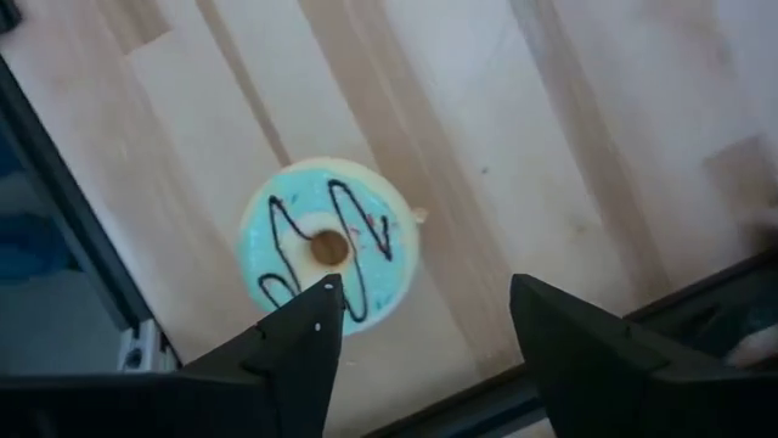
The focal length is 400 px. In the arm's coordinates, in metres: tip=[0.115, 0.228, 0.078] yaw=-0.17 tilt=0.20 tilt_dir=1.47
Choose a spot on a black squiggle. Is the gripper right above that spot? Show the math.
Black squiggle: at (354, 250)
Going straight down, the gripper lands at: (416, 238)
Gap right in the picture ≈ -0.028 m
Gap up in the picture ≈ -0.004 m
Picture right, in the arm's axes = (cos(yaw), sin(yaw)) = (cos(-0.17), sin(-0.17)) = (0.986, -0.169)
Picture up, in the arm's axes = (-sin(yaw), cos(yaw)) = (0.169, 0.986)
Move = gap right · picture right + gap up · picture up = -0.028 · (0.986, -0.169) + (-0.004) · (0.169, 0.986) = (-0.028, 0.001) m
Goal = tip + move = (0.115, 0.228) + (-0.028, 0.001) = (0.087, 0.229) m
Length of the move = √((-0.028)² + 0.001²) = 0.028 m
Lined up (within 0.02 m)? 0.028 ≥ 0.02, so no
